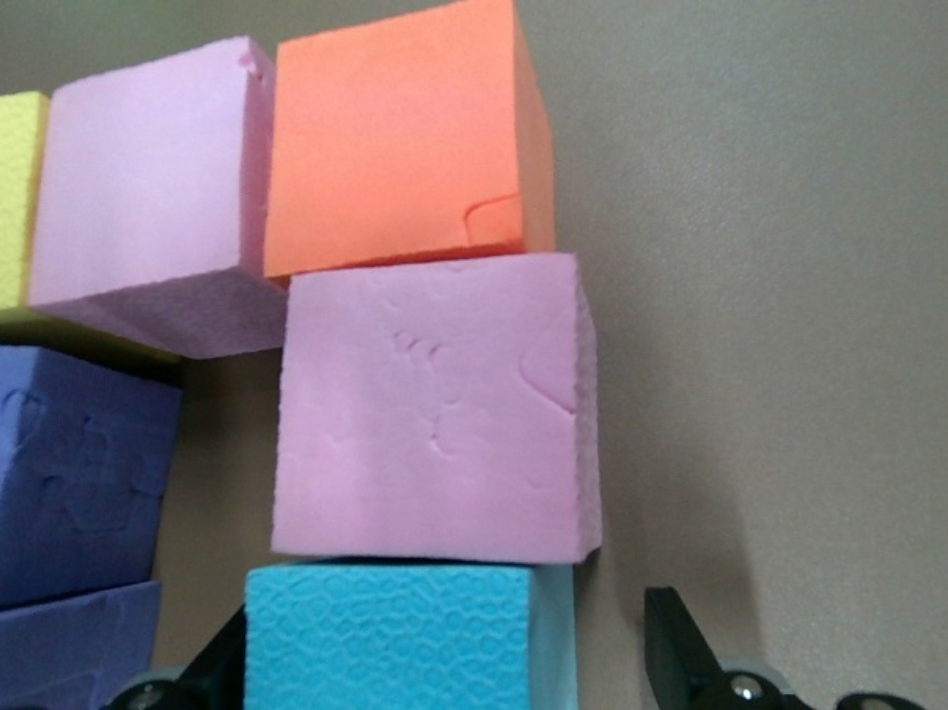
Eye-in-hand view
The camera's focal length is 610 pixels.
(1) Ignoring horizontal offset, is the blue foam cube @ (74, 651) down or up from the blue block @ (85, 428) in the frame?
Solution: Down
(2) In which horizontal direction in the image must the blue block @ (85, 428) be moved to line up with the gripper?
Solution: Right
(3) Up or down: where is the blue block @ (85, 428) in the image relative to the orange block @ (414, 145)?
Solution: Down
(4) Tell me if the fingertips are on the left or right side of the blue foam cube @ (74, 651) as seen in the image.
Solution: Right
